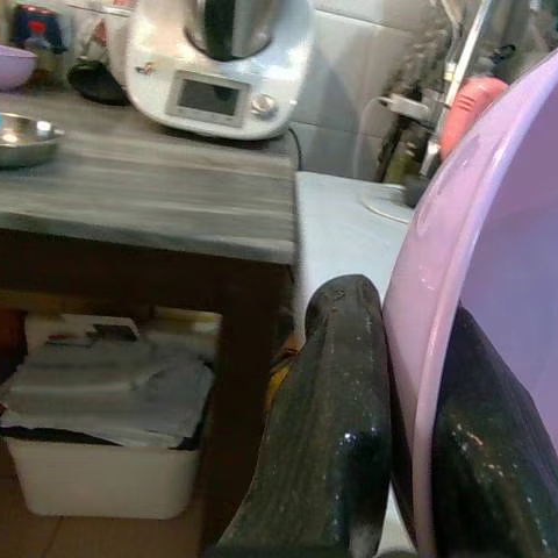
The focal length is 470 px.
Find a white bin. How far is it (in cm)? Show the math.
Position in the image: (99, 477)
Edge pixels: (17, 476), (191, 487)
Apparent size = √((191 - 17)² + (487 - 476)²) = 174 px
Real size ≈ 31.7 cm
Depth = focal length · real size / apparent size = 470 · 31.7 / 174 = 85.6 cm
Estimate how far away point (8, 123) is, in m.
0.54
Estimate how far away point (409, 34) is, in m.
1.04
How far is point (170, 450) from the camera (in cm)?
86.2
